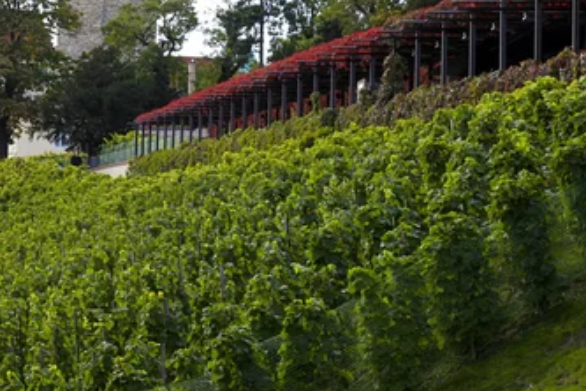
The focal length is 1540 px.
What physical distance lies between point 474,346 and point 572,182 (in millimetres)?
2115

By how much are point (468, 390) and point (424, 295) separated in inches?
45.5

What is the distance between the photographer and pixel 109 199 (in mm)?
33794

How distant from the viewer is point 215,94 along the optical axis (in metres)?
51.1

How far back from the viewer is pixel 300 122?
35.2 meters

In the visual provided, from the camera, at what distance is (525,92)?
1999 centimetres

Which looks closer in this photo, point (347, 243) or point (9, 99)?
point (347, 243)

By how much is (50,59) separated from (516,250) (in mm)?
52379

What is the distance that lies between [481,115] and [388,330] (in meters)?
4.81

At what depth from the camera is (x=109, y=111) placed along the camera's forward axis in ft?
233

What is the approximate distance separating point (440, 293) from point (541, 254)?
109 centimetres

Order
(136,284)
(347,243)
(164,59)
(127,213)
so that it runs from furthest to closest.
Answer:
(164,59), (127,213), (136,284), (347,243)

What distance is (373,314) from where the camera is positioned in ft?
48.8

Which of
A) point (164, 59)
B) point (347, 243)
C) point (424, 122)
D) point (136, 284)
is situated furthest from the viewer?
point (164, 59)

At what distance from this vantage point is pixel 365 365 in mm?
15042

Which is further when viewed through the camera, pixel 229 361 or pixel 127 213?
pixel 127 213

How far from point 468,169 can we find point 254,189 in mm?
9124

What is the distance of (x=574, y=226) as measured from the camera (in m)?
15.5

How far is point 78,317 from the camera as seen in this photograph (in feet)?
64.0

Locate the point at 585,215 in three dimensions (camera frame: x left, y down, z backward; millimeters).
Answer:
(-2911, 201, -15450)

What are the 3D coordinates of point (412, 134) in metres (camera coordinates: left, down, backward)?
(-1.80, -0.91, -23.19)

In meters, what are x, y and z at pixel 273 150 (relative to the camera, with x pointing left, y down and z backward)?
(0.40, -0.94, -32.17)

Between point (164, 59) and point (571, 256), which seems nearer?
point (571, 256)
